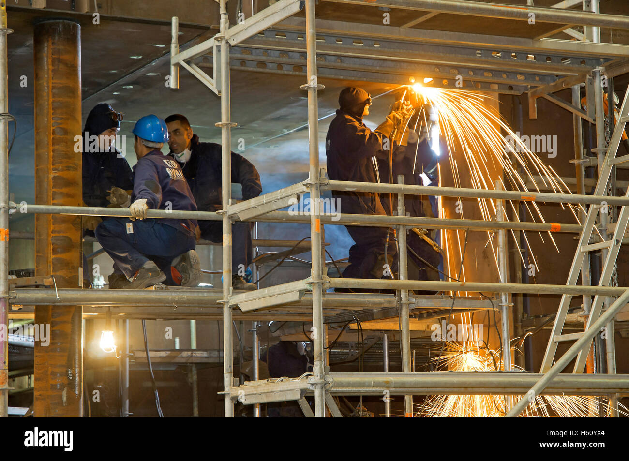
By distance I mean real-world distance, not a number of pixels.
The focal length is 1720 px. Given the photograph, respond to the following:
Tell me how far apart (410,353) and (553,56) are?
2483 millimetres

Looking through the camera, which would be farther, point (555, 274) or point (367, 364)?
point (367, 364)

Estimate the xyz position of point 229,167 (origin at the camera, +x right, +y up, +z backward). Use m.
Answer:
(-0.52, 0.39, -10.60)

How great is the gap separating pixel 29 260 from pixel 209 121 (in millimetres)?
9047

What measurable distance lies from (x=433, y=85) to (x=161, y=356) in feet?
31.4

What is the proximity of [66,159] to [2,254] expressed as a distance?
2.66m

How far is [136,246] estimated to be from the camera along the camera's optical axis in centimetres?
1340

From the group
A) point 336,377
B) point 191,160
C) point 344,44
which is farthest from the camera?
point 191,160

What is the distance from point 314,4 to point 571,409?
270 inches

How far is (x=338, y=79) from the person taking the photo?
12.7 meters

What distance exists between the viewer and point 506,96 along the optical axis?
1825cm

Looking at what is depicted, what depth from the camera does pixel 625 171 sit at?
19672 millimetres

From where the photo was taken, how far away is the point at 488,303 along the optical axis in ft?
47.7

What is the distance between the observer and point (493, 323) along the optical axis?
58.4 feet

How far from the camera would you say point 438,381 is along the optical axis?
31.9ft

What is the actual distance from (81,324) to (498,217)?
3.51 meters

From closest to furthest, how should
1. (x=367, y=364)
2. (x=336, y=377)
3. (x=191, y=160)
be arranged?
(x=336, y=377)
(x=191, y=160)
(x=367, y=364)

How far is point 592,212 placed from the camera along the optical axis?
1252 cm

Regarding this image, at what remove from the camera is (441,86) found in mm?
13344

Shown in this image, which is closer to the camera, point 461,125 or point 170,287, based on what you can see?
point 170,287

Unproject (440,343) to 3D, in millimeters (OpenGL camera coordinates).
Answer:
(1465, -1310, -19969)

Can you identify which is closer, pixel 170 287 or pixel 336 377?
pixel 336 377

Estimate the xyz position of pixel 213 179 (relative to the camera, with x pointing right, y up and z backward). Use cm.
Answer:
(-90, 46, -1537)
